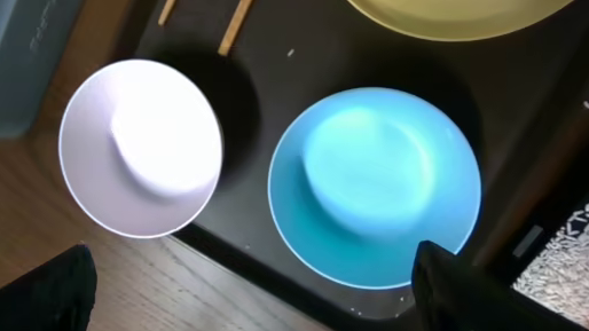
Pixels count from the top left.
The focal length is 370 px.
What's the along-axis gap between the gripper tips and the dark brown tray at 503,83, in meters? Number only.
0.161
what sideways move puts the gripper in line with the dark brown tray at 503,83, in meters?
right 0.165
